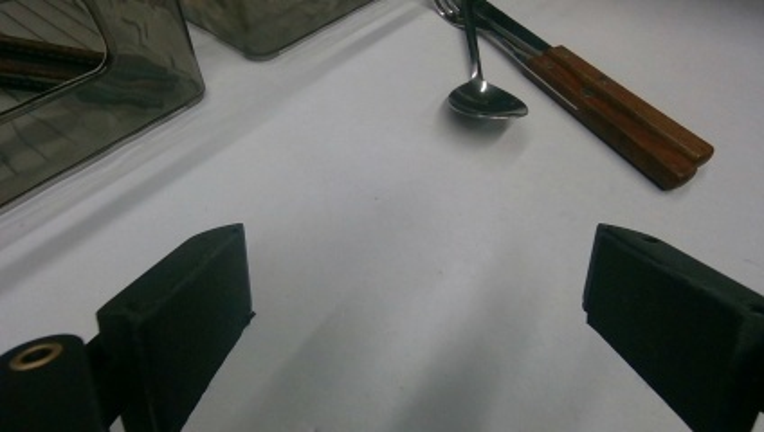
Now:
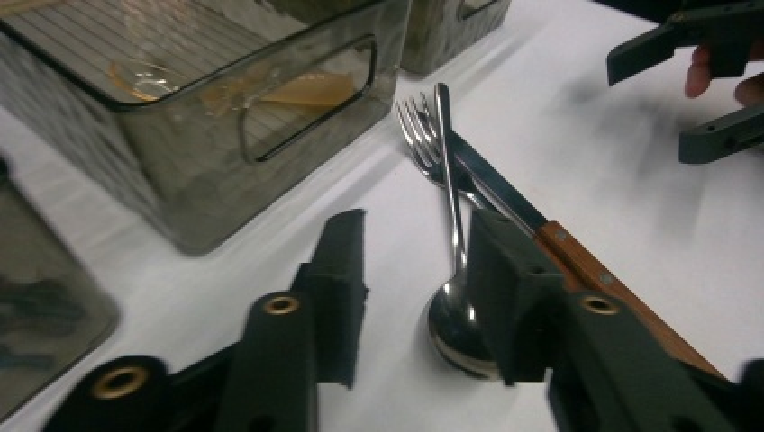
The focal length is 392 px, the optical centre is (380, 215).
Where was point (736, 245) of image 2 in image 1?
[733, 78]
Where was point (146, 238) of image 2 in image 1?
[217, 48]
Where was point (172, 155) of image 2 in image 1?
out of view
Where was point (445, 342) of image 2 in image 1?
[462, 108]
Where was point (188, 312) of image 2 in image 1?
[254, 90]
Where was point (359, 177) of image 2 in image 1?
[389, 20]
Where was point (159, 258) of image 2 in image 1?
[228, 60]
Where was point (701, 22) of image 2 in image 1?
out of view
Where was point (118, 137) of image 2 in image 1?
out of view
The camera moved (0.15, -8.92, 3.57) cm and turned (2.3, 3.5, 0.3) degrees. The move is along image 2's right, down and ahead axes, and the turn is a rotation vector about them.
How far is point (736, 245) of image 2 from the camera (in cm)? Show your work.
In image 1: (733, 78)
Lens distortion: small
Without the rotation = (733, 78) rotated by (-2.3, -3.5, -0.3) degrees = (687, 100)
Shift in y = 100 − 245 = -145 px
Pixels from centre = 100 − 215 = -115 px
Depth = (focal length × move down − pixels from centre × move ahead) ÷ shift = (392 × (-8.92) − (-115) × 3.57) ÷ (-145) = (-3496.64 − (-410.55)) ÷ (-145) = -3086.09 ÷ (-145) = 21.3 cm
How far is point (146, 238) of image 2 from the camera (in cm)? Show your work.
In image 1: (217, 48)
Lens distortion: small
Without the rotation = (217, 48) rotated by (-2.3, -3.5, -0.3) degrees = (190, 63)
Shift in y = 63 − 238 = -175 px
Pixels from centre = 63 − 215 = -152 px
Depth = (focal length × move down − pixels from centre × move ahead) ÷ shift = (392 × (-8.92) − (-152) × 3.57) ÷ (-175) = (-3496.64 − (-542.64)) ÷ (-175) = -2954 ÷ (-175) = 16.9 cm
